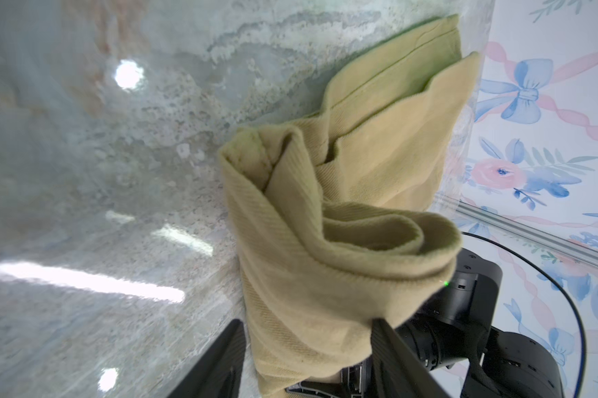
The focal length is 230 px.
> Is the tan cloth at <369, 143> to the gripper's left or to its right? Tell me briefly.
The tan cloth at <369, 143> lies to the gripper's right.
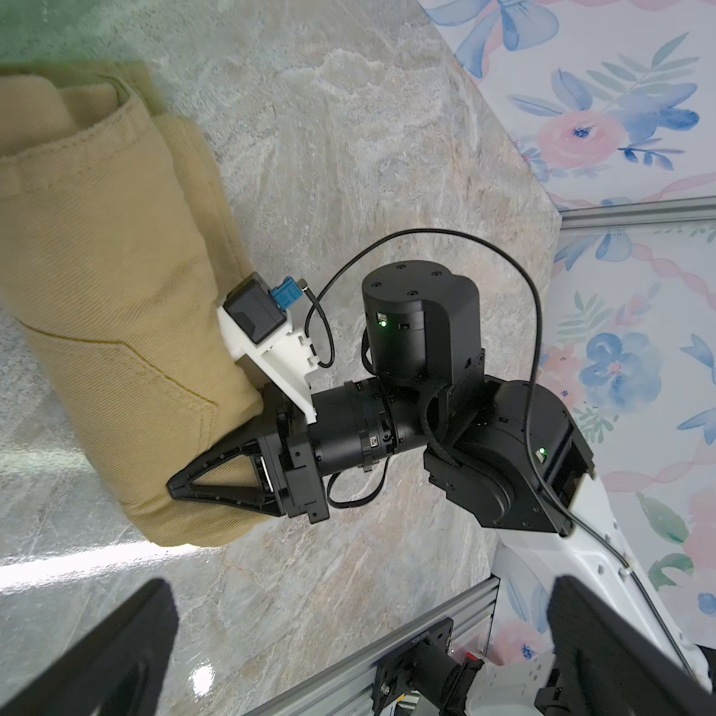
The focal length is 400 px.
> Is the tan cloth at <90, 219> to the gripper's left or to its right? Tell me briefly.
The tan cloth at <90, 219> lies to the gripper's left.
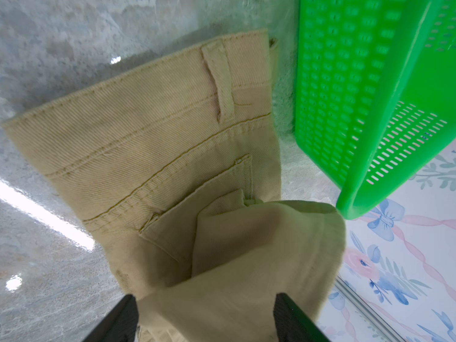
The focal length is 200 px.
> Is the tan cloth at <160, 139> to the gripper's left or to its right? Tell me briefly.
The tan cloth at <160, 139> lies to the gripper's left.
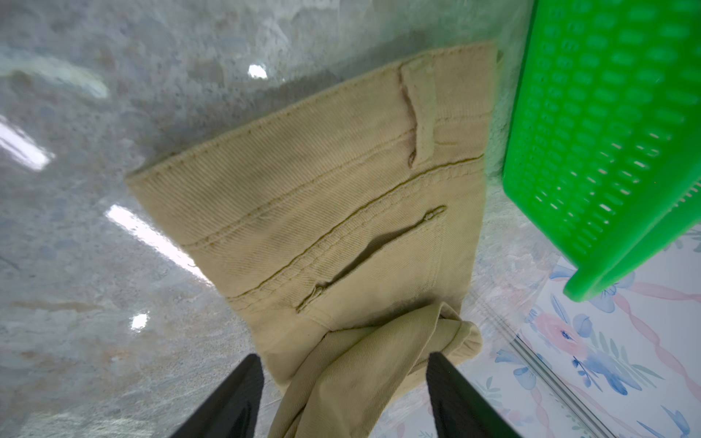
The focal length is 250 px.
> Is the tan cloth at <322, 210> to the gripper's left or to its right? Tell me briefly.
The tan cloth at <322, 210> lies to the gripper's left.
